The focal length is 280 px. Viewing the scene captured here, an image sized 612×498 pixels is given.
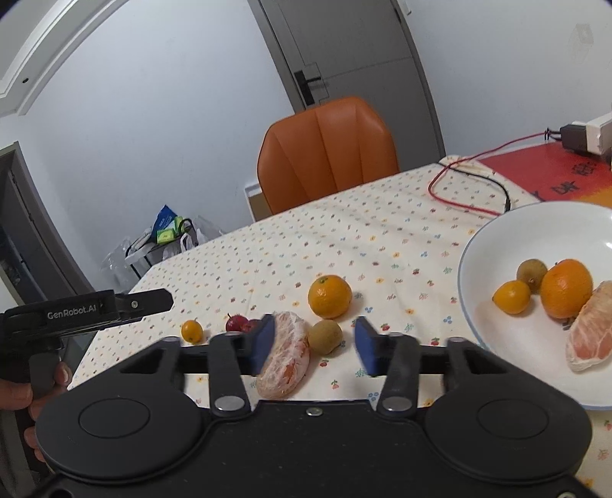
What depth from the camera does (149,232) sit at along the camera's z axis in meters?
1.943

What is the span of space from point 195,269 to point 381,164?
66.2 centimetres

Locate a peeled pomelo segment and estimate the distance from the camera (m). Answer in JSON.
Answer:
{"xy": [285, 356], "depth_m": 0.211}

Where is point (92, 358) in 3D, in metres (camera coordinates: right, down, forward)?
(-0.369, 0.175, 0.342)

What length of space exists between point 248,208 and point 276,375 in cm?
190.8

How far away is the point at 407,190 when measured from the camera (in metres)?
0.437

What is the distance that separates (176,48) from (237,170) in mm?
1031

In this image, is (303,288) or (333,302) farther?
(303,288)

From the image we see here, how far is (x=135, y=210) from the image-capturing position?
1.991m

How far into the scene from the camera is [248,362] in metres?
0.091

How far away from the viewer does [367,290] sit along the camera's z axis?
0.271 metres

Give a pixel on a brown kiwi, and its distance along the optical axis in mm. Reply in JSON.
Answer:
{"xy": [324, 336], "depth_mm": 218}

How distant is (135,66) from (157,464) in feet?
7.679

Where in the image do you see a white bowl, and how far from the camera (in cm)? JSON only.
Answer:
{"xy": [482, 246], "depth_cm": 20.8}

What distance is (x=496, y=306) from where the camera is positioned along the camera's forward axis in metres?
0.178

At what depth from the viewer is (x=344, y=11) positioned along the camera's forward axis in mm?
1320

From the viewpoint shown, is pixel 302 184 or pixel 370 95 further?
pixel 370 95

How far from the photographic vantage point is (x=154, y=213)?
2016 mm

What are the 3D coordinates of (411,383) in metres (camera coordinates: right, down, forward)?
(0.025, 0.033, 0.064)

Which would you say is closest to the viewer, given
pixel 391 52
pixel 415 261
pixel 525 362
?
pixel 525 362
